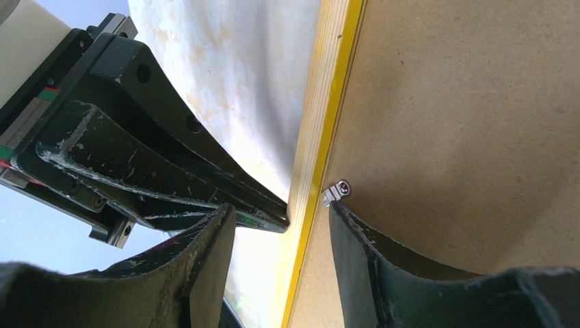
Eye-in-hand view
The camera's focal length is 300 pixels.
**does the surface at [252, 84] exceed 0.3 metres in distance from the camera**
no

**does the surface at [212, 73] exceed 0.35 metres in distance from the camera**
no

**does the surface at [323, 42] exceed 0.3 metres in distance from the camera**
no

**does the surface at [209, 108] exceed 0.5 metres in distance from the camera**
no

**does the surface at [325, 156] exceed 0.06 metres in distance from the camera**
yes

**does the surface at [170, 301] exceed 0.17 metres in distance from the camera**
no

